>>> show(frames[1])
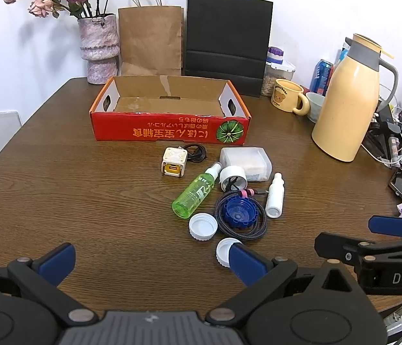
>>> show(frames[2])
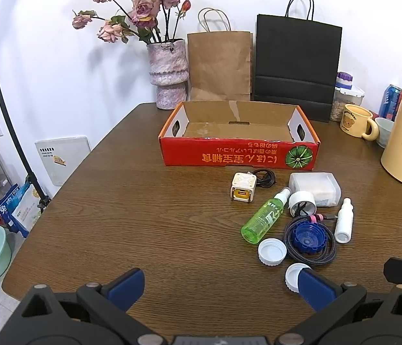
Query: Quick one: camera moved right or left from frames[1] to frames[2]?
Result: left
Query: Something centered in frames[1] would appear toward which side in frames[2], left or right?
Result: right
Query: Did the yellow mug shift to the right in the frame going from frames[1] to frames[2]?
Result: yes
